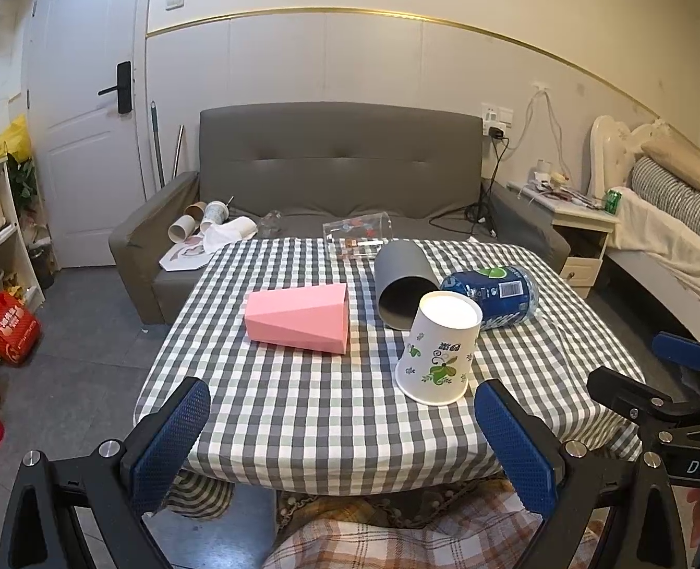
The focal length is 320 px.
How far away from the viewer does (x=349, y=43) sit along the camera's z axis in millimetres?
1016

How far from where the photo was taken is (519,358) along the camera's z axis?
1.025 feet

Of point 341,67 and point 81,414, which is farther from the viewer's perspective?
point 341,67

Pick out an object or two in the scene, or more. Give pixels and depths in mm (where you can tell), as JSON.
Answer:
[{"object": "grey sofa", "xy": [338, 167], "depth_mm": 1166}, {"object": "pink faceted cup", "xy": [299, 317], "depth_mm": 288}, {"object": "plaid cloth", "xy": [390, 558], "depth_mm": 205}, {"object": "checked table", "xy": [302, 423], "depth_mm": 242}, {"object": "clear glass", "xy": [359, 235]}, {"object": "blue bottle", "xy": [492, 292], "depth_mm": 318}]

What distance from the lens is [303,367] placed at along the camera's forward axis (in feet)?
0.97

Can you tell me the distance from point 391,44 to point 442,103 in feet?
1.08

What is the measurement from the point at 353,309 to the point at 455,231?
888 mm

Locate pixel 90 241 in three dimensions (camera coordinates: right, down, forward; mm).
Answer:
(-1415, -242, 1325)

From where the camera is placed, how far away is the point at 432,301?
0.839 feet

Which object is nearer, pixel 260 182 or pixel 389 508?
pixel 389 508

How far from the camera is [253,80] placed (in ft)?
3.49

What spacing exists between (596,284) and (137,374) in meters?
2.15

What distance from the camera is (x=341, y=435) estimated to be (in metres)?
0.23

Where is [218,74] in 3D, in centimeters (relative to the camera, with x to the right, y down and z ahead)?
(-52.8, -85.8, 102.5)

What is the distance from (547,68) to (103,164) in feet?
7.15

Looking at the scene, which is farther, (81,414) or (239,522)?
(81,414)

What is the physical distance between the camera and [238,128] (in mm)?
1079

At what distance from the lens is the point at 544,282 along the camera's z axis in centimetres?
46.3
